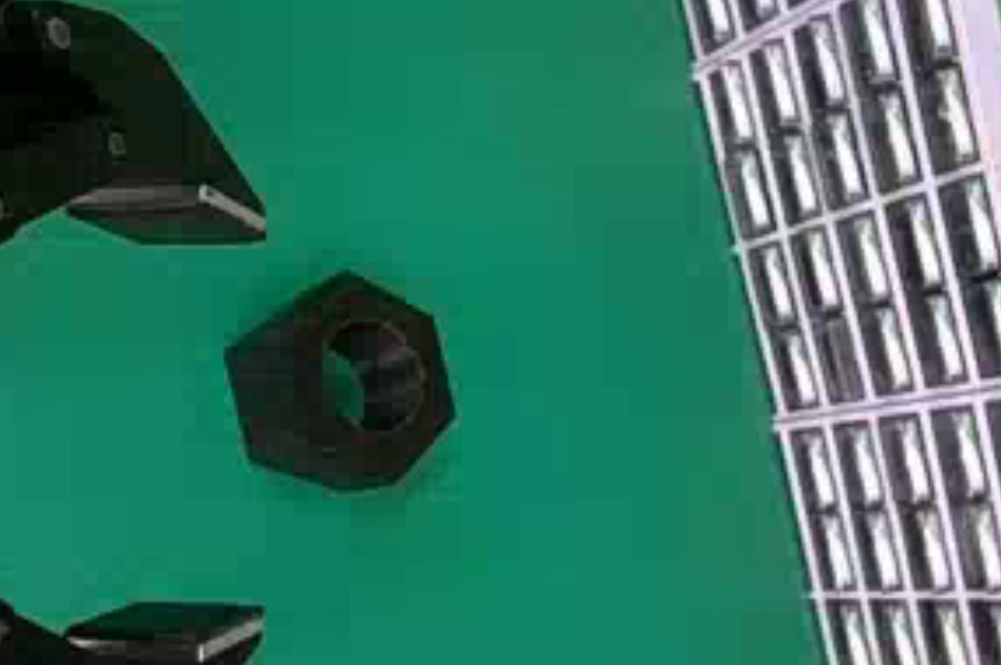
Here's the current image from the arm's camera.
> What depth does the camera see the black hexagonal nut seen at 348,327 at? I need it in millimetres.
Roughly 359 millimetres.
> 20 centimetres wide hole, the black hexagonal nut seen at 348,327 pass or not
Yes.
